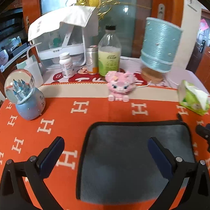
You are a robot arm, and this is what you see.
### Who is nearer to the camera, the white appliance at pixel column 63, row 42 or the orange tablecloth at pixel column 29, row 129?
The orange tablecloth.

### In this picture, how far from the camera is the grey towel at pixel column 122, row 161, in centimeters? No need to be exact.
Approximately 18 cm.

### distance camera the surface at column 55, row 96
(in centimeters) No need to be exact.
Maybe 31 cm.

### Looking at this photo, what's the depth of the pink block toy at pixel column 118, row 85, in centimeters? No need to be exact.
26 cm, roughly.

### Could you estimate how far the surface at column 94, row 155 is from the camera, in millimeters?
Its depth is about 185 mm.

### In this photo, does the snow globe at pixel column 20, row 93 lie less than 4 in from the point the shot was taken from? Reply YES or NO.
NO

